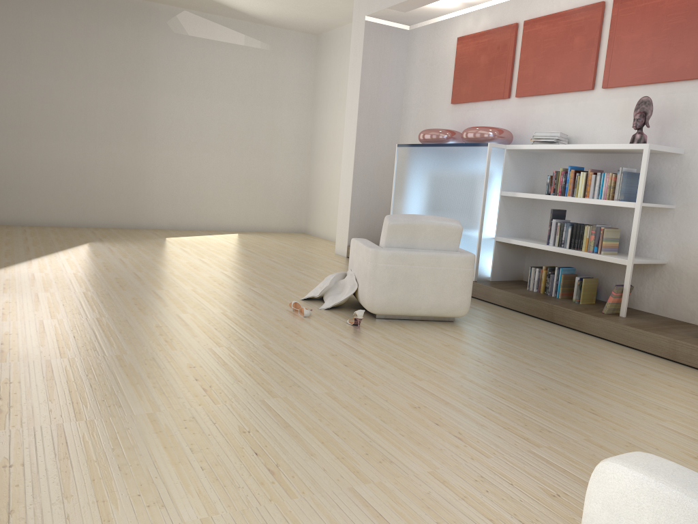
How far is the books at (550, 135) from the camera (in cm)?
588.0
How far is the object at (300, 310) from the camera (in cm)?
488.7
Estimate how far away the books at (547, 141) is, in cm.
587.5
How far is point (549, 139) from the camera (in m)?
5.871
